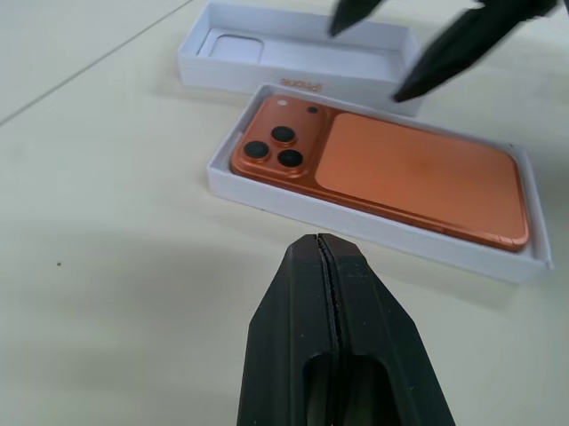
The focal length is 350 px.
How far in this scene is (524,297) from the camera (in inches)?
6.93

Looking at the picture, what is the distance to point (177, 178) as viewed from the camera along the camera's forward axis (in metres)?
0.20

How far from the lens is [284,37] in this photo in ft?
1.00

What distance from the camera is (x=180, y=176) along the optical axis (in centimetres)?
20.6

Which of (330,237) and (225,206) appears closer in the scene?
(330,237)

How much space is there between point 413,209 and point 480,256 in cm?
4.0

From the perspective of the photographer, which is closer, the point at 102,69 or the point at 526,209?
the point at 526,209

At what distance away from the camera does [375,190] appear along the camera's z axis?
18.1 centimetres

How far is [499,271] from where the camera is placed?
0.17 meters

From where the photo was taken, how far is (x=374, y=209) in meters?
0.17

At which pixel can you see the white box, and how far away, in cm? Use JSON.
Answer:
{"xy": [229, 183], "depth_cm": 18.5}

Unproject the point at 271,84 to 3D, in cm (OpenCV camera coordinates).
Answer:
(-0.9, -8.9, 23.8)

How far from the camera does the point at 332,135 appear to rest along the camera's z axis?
0.680ft

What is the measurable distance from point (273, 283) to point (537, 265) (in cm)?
15.5

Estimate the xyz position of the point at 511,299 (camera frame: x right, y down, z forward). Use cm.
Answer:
(11.4, 4.3, 17.5)

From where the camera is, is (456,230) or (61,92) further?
(61,92)

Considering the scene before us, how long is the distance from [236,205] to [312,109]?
79 millimetres

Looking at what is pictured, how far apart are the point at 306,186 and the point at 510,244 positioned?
0.10 metres
